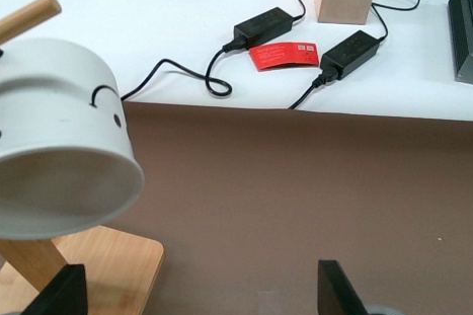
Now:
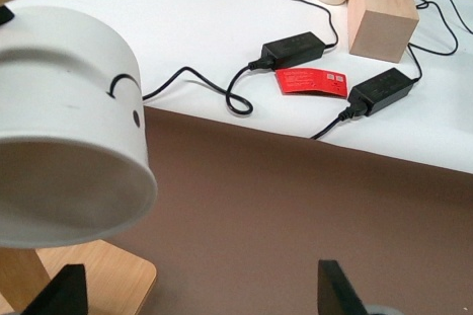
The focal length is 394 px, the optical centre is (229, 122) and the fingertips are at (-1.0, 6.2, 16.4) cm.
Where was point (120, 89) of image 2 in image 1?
[100, 99]
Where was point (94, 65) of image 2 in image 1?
[76, 82]
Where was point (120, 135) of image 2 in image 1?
[105, 136]
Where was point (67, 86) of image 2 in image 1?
[57, 104]
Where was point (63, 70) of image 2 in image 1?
[51, 91]
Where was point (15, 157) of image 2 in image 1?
[24, 166]
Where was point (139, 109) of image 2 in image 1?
[119, 112]
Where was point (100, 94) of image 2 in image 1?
[84, 106]
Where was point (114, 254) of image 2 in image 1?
[124, 238]
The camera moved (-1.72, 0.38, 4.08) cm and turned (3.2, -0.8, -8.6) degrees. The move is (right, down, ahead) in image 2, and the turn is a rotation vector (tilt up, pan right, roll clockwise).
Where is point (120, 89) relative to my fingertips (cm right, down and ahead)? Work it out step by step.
In image 1: (100, 99)
Lens distortion: small, but the parallax is too slight for a reliable depth
Estimated depth: about 18.0 cm
Right of the camera = (x - centre x) * depth / focal length = (120 - 229) * 18.0 / 394 = -5.0 cm
Down from the camera = (y - centre y) * depth / focal length = (89 - 122) * 18.0 / 394 = -1.5 cm
Offset = (right, down, depth) - fingertips = (-5.0, -1.5, 18.0) - (-1.0, 6.2, 16.4) = (-4.0, -7.7, 1.6) cm
Between the fingers? no
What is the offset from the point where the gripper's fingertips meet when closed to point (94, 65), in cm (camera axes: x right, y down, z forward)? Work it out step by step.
In image 1: (76, 82)
Lens distortion: small
Corrected for the turn = (76, 82) rotated by (-3.2, 0.8, 8.6) degrees = (89, 82)
Disparity in y = 82 - 65 = 17 px
Pixels from centre = 82 - 122 = -40 px
Depth = (focal length * move down - pixels from centre * move ahead) / disparity = (394 * 0.38 - (-40) * 4.08) / 17 = (149.72 - (-163.2)) / 17 = 312.92 / 17 = 18.4 cm
Right of the camera = (x - centre x) * depth / focal length = (94 - 229) * 18.4 / 394 = -6.3 cm
Down from the camera = (y - centre y) * depth / focal length = (65 - 122) * 18.4 / 394 = -2.7 cm
Offset = (right, down, depth) - fingertips = (-6.3, -2.7, 18.4) - (-1.0, 6.2, 16.4) = (-5.3, -8.9, 2.0) cm
Between the fingers? no
